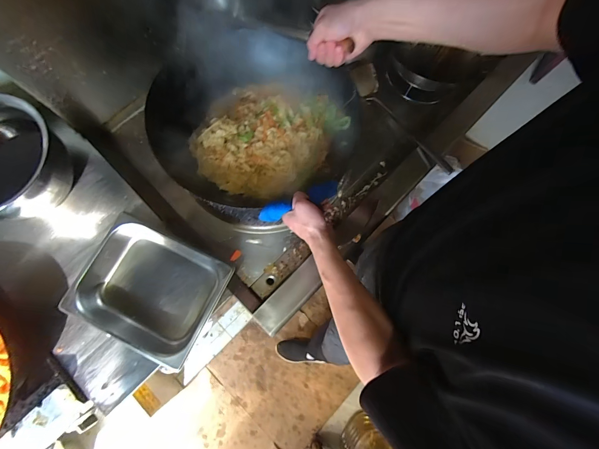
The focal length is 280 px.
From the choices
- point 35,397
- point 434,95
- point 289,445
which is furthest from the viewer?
point 289,445

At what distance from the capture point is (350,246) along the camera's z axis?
783 mm

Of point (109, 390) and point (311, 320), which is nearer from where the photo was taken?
point (109, 390)

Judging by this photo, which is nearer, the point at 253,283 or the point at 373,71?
the point at 253,283

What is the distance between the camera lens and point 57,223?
0.792m

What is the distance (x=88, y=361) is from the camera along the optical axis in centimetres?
69.0

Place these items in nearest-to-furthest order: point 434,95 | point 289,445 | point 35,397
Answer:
point 35,397, point 434,95, point 289,445

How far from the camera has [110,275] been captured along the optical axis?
718 mm

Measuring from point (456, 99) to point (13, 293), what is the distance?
1.450 m

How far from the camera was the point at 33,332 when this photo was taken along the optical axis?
0.788 meters

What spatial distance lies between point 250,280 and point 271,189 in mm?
280

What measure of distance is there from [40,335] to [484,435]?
1.068m

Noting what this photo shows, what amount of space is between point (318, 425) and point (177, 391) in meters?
0.778

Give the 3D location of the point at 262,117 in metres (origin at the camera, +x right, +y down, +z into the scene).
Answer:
(-0.096, -0.280, 0.728)

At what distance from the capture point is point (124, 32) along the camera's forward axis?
0.664 metres

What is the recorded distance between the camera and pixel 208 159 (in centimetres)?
67.4

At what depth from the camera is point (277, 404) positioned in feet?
4.958

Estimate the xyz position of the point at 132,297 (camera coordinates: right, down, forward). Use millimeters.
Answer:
(-430, 189, 718)

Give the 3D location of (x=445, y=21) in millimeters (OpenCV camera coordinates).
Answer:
(203, -283, 388)

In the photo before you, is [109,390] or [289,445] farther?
[289,445]

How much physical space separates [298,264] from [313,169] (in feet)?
0.925

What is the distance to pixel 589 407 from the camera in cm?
14.5

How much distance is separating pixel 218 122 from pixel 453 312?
0.635 meters
